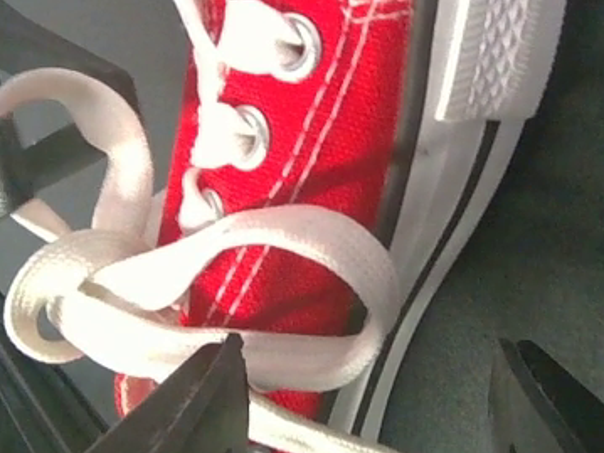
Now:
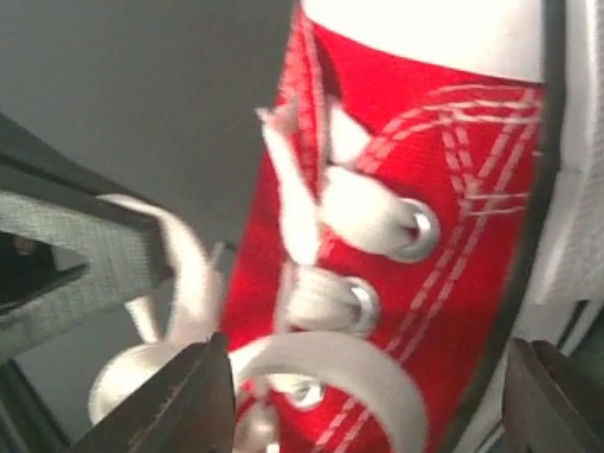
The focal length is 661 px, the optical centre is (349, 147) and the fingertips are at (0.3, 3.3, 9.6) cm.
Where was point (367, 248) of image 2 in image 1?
[255, 71]
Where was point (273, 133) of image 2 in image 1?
out of view
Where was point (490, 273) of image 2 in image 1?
[381, 85]
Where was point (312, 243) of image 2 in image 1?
[214, 86]
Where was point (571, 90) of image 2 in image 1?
out of view
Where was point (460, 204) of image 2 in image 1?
[343, 12]
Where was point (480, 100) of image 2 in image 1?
out of view
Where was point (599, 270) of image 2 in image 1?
[504, 82]
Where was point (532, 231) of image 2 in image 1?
[422, 38]
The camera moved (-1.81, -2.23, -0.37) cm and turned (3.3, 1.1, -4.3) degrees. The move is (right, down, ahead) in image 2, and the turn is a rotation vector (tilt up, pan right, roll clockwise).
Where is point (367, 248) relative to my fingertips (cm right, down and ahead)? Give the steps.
Match in image 1: (255, 71)
Lens distortion: small
With the camera's turn undone = (255, 71) rotated by (-3.3, -1.1, 4.3) degrees = (247, 102)
Disparity in y = 102 − 248 = -146 px
Pixels from centre = 102 − 147 = -45 px
Depth = (focal length × move down − pixels from centre × move ahead) / disparity = (661 × (-2.23) − (-45) × (-0.37)) / (-146) = (-1474.03 − 16.65) / (-146) = -1490.68 / (-146) = 10.2 cm
Right of the camera = (x − centre x) × depth / focal length = (367 − 349) × 10.2 / 661 = 0.3 cm
Down from the camera = (y − centre y) × depth / focal length = (248 − 147) × 10.2 / 661 = 1.6 cm
Offset = (right, down, depth) − fingertips = (0.3, 1.6, 10.2) − (0.3, 3.3, 9.6) = (0.0, -1.7, 0.6) cm
Between the fingers? maybe
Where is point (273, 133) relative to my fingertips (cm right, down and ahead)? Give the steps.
Match in image 1: out of view, so can't triangulate
Depth by eye ≈ 13.2 cm
Right of the camera = (x − centre x) × depth / focal length = (273 − 349) × 13.2 / 661 = -1.5 cm
Down from the camera = (y − centre y) × depth / focal length = (133 − 147) × 13.2 / 661 = -0.3 cm
Offset = (right, down, depth) − fingertips = (-1.5, -0.3, 13.2) − (0.3, 3.3, 9.6) = (-1.8, -3.6, 3.6) cm
Between the fingers? no
